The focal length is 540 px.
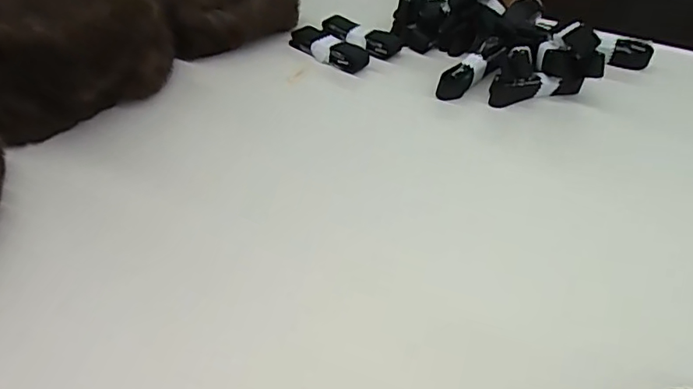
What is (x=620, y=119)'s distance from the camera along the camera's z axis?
944 mm

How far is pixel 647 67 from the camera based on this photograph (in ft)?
3.30

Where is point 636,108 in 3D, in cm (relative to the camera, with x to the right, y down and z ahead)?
(51.1, -15.1, 95.9)

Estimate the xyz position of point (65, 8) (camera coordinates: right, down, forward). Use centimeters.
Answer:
(-37.9, -25.0, 73.4)

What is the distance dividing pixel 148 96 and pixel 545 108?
0.68 meters

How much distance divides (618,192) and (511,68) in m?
0.27

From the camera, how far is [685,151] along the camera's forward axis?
902 millimetres

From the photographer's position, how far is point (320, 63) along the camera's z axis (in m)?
1.01

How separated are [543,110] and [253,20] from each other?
555 millimetres

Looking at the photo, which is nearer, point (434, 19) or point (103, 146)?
point (103, 146)

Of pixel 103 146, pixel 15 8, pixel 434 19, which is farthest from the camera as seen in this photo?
pixel 434 19

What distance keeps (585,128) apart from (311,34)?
0.54 meters

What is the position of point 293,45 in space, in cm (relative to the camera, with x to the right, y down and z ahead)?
(-10.2, -28.6, 104.5)

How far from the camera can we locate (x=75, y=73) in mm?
769

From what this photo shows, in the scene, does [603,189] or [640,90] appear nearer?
[603,189]

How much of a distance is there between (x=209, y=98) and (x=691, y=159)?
0.81 m

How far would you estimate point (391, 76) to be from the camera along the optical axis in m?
0.99

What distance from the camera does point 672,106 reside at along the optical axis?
96.1 cm

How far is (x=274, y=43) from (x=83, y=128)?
15.03 inches

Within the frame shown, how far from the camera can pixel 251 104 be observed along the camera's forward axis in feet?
3.10

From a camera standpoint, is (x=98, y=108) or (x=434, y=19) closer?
(x=98, y=108)

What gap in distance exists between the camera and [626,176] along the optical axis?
0.88 m

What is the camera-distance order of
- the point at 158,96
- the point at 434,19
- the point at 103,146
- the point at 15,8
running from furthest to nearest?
1. the point at 434,19
2. the point at 158,96
3. the point at 103,146
4. the point at 15,8
